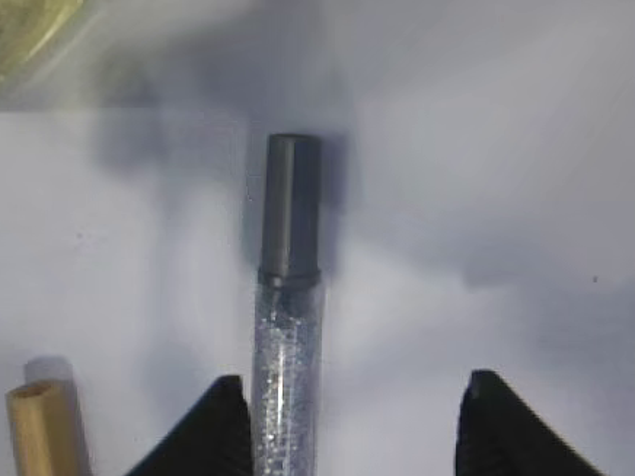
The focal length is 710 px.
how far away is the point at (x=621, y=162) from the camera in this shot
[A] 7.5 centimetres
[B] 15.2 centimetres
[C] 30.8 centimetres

B

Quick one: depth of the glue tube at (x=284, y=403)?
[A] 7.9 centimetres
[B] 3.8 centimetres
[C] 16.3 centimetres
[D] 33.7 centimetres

C

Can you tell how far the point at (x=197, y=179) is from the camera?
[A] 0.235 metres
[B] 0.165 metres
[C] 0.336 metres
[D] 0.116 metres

B

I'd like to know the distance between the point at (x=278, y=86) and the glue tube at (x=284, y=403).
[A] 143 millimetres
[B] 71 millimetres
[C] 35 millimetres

B

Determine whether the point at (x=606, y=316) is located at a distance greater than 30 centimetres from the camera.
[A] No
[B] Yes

A

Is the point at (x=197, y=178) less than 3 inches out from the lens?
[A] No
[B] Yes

A

